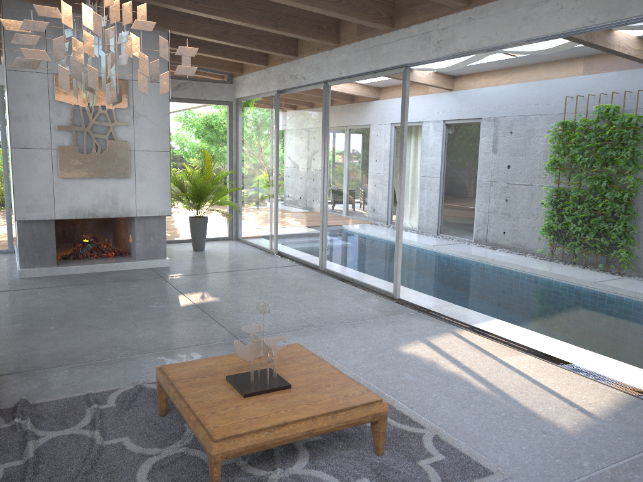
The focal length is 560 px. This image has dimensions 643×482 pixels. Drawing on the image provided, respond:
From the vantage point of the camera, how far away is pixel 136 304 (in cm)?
628

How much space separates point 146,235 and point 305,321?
11.8ft

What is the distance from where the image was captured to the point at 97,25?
2.47 metres

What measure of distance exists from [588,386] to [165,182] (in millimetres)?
6159

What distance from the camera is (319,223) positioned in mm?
8332

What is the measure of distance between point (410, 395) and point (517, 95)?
771 centimetres

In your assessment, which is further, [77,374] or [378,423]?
[77,374]

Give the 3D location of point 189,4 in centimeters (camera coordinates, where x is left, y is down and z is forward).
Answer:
(148, -266, 626)

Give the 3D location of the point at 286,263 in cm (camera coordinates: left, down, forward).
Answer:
(55, 35, 883)

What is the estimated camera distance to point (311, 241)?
28.1 ft

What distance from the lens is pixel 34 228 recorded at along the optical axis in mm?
7525

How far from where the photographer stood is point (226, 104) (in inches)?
418

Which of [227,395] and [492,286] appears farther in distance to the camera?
[492,286]

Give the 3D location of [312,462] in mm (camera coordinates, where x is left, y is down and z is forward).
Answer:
(51, 1245, 3132)

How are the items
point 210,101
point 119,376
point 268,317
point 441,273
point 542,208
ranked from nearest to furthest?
point 119,376 → point 268,317 → point 441,273 → point 542,208 → point 210,101

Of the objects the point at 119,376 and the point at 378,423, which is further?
the point at 119,376

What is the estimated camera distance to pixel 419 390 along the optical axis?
416 cm

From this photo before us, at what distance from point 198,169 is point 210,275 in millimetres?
3404

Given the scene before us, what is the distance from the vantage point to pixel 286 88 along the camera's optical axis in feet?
28.9

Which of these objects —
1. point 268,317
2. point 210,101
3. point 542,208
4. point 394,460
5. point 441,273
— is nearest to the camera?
point 394,460

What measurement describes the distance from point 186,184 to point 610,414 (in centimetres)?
838

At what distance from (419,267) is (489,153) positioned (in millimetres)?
3168

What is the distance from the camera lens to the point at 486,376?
4437mm
